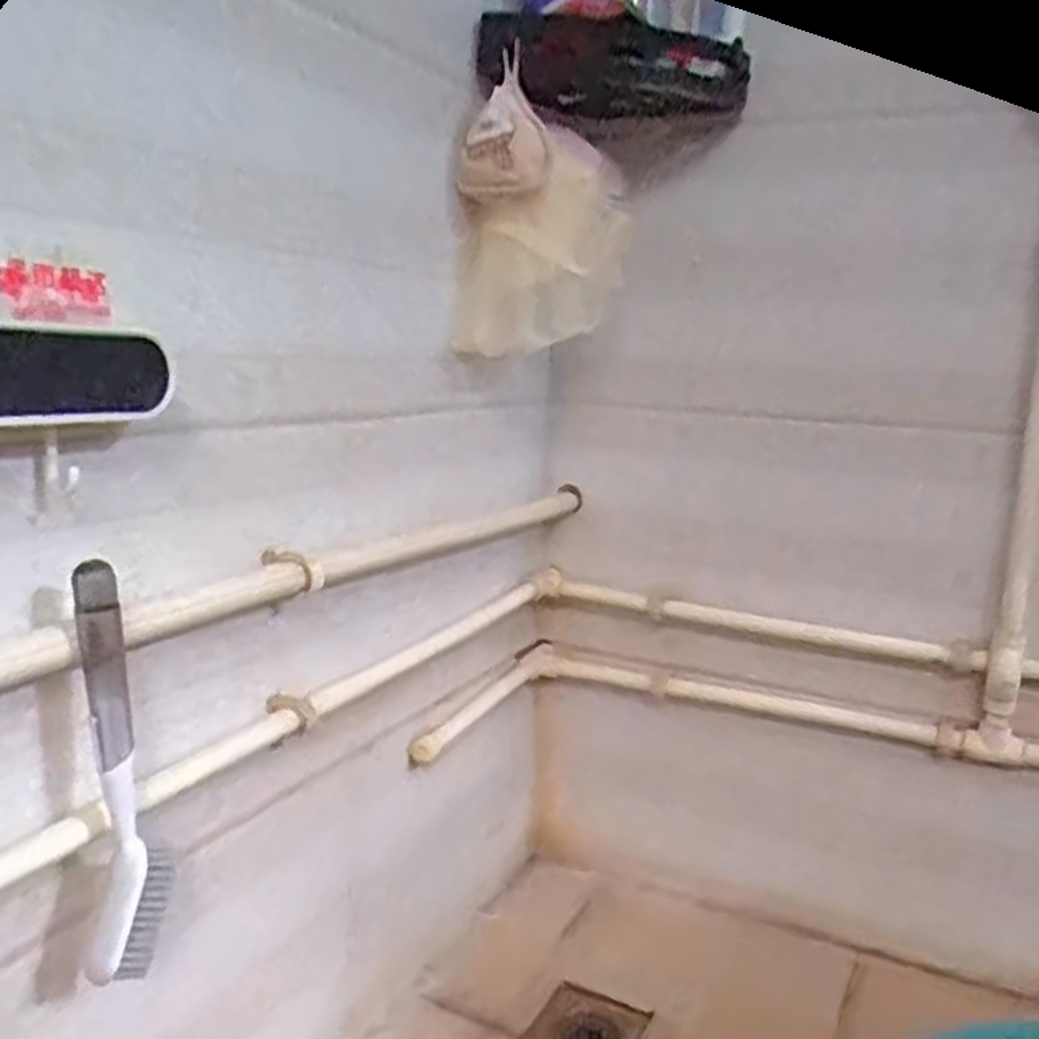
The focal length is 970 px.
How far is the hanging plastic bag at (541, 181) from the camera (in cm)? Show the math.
Opposite edges: (517, 41), (509, 354)
True span across the line of sight ≈ 29.5 cm
Span in pixels = √((517 - 509)² + (354 - 41)²) = 313 px
Distance = focal length × true span / span in pixels = 970 × 29.5 / 313 = 91.4 cm
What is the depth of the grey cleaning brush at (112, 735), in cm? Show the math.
Opposite edges: (112, 568), (126, 980)
True span across the line of sight ≈ 23.3 cm
Span in pixels = √((126 - 112)² + (980 - 568)²) = 412 px
Distance = focal length × true span / span in pixels = 970 × 23.3 / 412 = 54.9 cm
